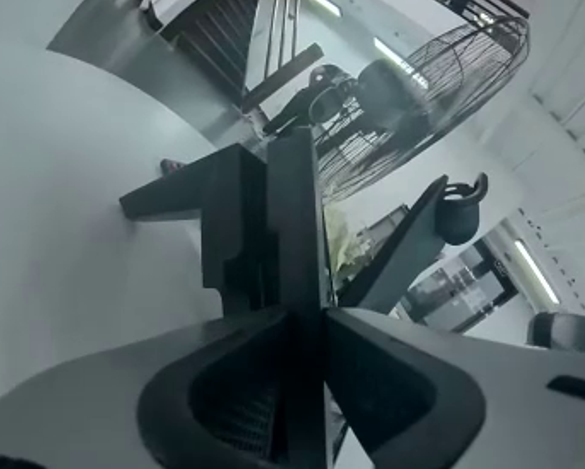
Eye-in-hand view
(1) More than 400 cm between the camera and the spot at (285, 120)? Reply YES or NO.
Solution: NO.
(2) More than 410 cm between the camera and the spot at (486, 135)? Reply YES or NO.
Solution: NO.
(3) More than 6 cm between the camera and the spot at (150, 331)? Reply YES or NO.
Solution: YES.
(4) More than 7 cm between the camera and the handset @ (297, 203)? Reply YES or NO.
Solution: YES.
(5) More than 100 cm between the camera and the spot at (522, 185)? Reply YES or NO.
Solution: YES.
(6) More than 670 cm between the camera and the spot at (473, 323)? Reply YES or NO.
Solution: NO.
